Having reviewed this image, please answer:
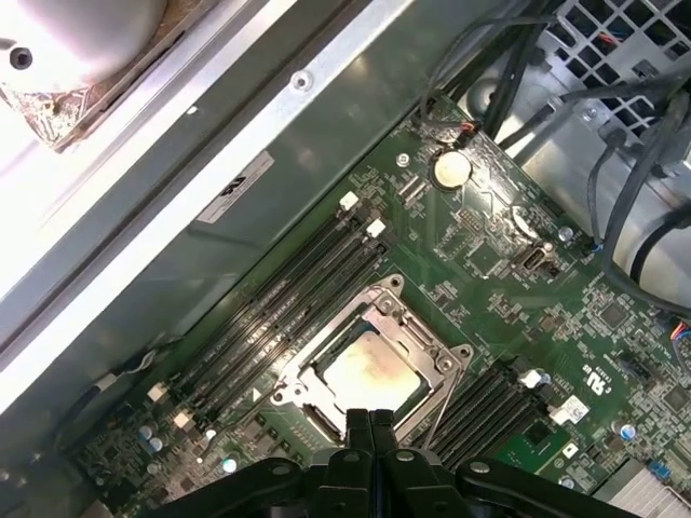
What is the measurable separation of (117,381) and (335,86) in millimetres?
191

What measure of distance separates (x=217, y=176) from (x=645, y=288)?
0.857 ft

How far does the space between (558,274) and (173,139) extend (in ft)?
0.709

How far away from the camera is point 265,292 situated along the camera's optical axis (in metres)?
0.244

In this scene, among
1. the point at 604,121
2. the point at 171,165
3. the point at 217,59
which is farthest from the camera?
the point at 217,59

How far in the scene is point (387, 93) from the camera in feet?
0.613

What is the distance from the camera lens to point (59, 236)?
9.7 cm

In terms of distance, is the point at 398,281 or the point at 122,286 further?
the point at 398,281

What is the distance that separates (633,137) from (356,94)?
0.189 metres

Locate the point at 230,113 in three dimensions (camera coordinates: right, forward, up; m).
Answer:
(-0.025, 0.096, 0.034)

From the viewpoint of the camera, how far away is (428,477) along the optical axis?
10.4 centimetres

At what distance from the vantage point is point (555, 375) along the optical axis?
0.789 feet

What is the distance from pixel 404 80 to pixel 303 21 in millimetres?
108

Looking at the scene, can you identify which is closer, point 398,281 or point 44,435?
point 44,435

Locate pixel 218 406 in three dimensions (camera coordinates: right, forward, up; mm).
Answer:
(-71, 244, -82)

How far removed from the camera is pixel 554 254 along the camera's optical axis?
0.241 meters

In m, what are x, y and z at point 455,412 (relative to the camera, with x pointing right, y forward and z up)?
(0.063, 0.239, -0.083)

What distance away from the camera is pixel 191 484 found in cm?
24.6

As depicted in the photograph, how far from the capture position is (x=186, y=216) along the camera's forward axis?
98mm

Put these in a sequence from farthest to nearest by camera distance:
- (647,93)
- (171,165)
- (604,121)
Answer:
(604,121)
(647,93)
(171,165)

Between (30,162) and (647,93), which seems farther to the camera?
(30,162)

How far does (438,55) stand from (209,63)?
0.152 metres

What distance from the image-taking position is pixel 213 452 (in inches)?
9.69
